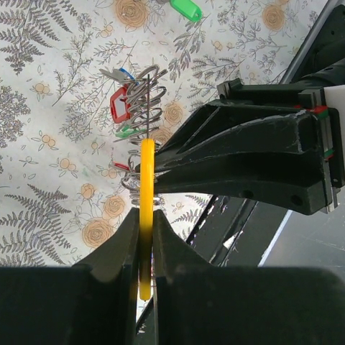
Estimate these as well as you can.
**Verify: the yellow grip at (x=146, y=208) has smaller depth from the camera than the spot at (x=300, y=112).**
Yes.

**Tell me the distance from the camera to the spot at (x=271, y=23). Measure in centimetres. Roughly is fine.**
43 centimetres.

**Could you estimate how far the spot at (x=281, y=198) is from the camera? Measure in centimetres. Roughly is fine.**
18 centimetres.

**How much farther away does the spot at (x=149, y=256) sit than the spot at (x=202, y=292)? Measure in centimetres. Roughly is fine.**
9 centimetres.

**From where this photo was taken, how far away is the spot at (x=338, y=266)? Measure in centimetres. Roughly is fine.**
50 centimetres.

